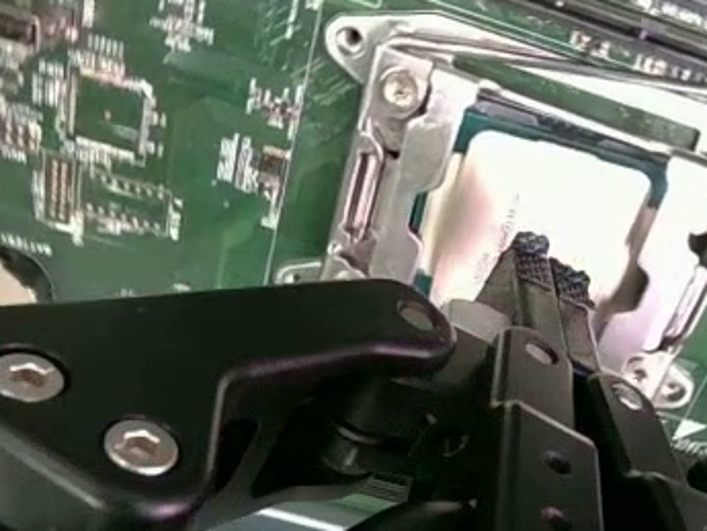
| depth excess of the spot at <50, 169> over the cpu located at <525, 179> | 2.6 centimeters. |
| the spot at <458, 372> z distance from camera | 11.3 centimeters. |
| Euclidean the cpu located at <525, 179>–the spot at <429, 224> | 2.2 centimeters. |
| depth of the spot at <503, 411> | 9.6 centimeters. |
| depth excess of the spot at <429, 224> over the spot at <439, 470> | 7.0 centimeters. |
| the spot at <447, 296> camera depth | 17.9 centimeters. |
| camera depth of the spot at <15, 195> | 19.5 centimeters. |
